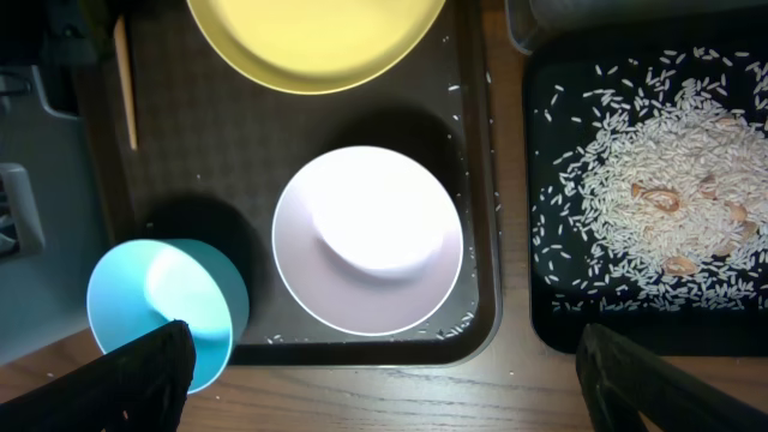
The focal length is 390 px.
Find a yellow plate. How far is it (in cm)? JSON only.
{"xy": [310, 47], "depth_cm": 26.7}
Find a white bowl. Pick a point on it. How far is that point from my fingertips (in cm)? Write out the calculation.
Where the fingertips would meet: pixel (379, 357), depth ≈ 9.5 cm
White bowl: pixel (369, 241), depth ≈ 28.2 cm
Ahead = object depth − fingertip depth = 28.2 − 9.5 = 18.7 cm
Right of the fingertips ≈ -0.8 cm
Down from the fingertips ≈ -1.5 cm
Straight-line distance = √(ahead² + right² + down²) = √(18.7² + (-0.8)² + (-1.5)²) = 18.8 cm
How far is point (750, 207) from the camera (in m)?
0.23
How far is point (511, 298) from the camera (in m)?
0.28
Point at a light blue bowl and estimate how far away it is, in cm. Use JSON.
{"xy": [124, 318], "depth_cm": 30.9}
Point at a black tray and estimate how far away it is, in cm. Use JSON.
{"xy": [231, 132], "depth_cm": 29.1}
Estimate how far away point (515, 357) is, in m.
0.28
